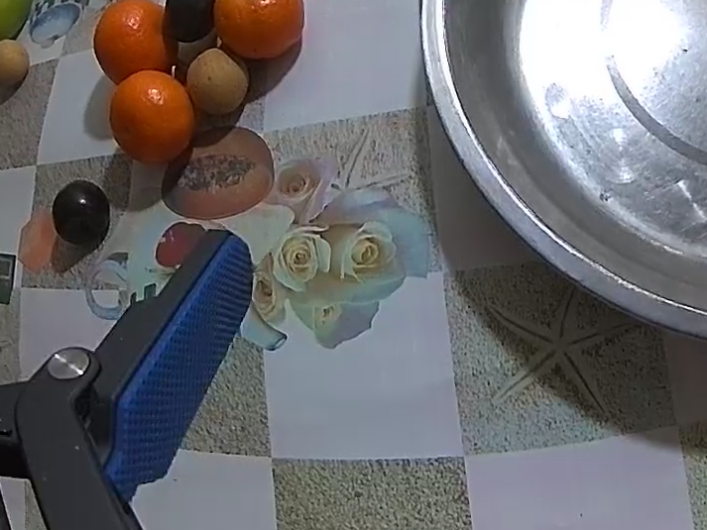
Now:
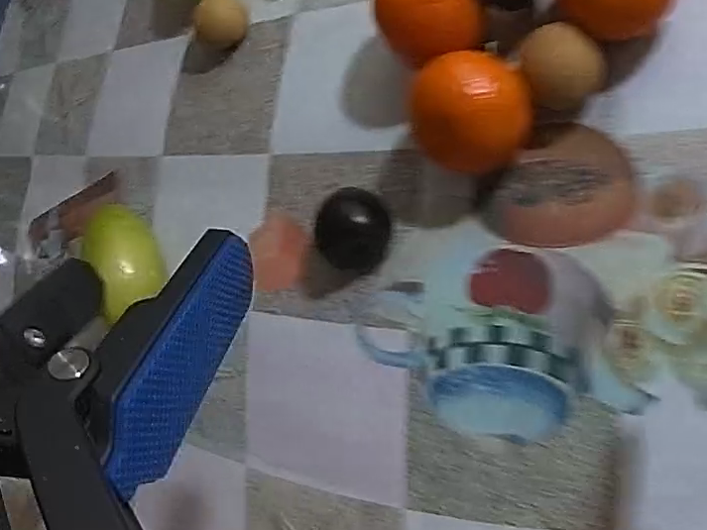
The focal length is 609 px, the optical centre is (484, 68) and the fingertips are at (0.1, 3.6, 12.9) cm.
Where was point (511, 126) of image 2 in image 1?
[175, 123]
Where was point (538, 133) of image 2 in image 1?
[207, 133]
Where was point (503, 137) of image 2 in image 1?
[170, 132]
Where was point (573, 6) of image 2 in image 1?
[223, 34]
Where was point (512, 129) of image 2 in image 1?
[175, 125]
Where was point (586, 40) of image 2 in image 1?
[233, 59]
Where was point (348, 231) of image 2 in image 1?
[73, 211]
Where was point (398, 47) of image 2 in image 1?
[108, 71]
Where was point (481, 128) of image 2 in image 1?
[155, 126]
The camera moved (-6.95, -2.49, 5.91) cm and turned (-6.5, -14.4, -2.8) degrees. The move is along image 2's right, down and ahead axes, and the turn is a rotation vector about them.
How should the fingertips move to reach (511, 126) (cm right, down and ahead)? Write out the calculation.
Same point in image 1: (175, 123)
Lens distortion: too large to triangulate
Depth ≈ 17.1 cm
Right of the camera = (x - centre x) · depth / focal length = (511 - 484) · 17.1 / 609 = 0.8 cm
Down from the camera = (y - centre y) · depth / focal length = (126 - 68) · 17.1 / 609 = 1.6 cm
Offset = (right, down, depth) - fingertips = (0.8, 1.6, 17.1) - (0.1, 3.6, 12.9) = (0.7, -2.0, 4.2) cm
Would the fingertips close on that exact spot? no
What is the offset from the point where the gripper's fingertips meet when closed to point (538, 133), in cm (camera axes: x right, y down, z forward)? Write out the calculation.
Same point in image 1: (207, 133)
Lens distortion: too large to triangulate
Depth ≈ 19.1 cm
Right of the camera = (x - centre x) · depth / focal length = (538 - 484) · 19.1 / 609 = 1.7 cm
Down from the camera = (y - centre y) · depth / focal length = (133 - 68) · 19.1 / 609 = 2.0 cm
Offset = (right, down, depth) - fingertips = (1.7, 2.0, 19.1) - (0.1, 3.6, 12.9) = (1.6, -1.6, 6.2) cm
Would the fingertips close on that exact spot? no
